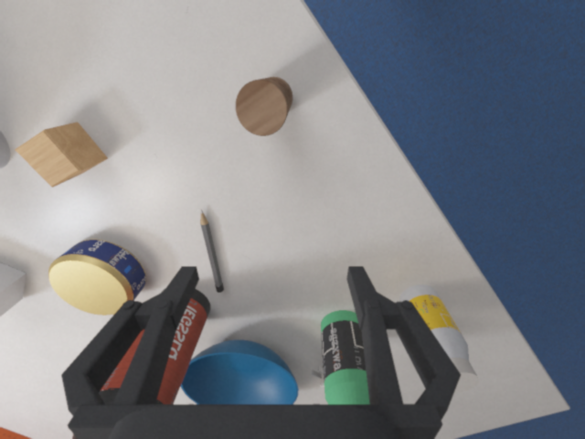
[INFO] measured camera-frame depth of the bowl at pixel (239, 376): 15.4in
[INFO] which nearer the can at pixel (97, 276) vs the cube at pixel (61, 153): the cube
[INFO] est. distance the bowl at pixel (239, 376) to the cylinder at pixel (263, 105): 15.5in
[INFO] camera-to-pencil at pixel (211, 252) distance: 10.7in
